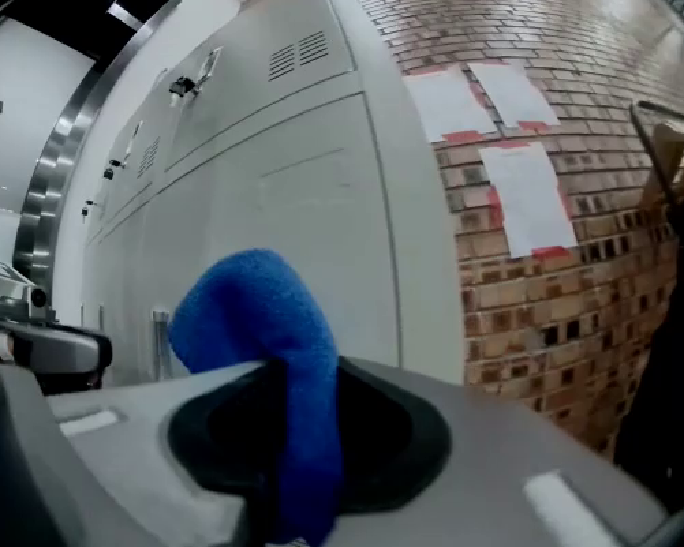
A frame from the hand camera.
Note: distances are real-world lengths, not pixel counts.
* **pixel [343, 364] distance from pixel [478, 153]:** 14.1cm
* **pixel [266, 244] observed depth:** 13.2cm
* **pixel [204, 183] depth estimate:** 16.1cm
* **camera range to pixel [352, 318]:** 11.3cm
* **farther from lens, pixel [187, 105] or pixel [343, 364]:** pixel [187, 105]
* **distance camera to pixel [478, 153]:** 10.3cm
